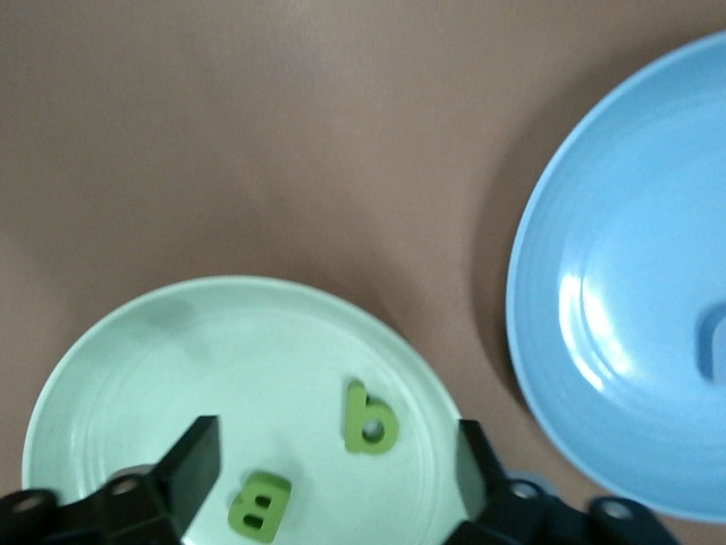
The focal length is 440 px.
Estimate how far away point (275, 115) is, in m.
0.189
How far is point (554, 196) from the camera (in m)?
0.173
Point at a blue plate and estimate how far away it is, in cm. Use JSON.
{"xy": [616, 284], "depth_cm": 18.8}
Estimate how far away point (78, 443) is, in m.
0.197
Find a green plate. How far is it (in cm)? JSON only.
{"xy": [261, 352], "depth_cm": 19.5}
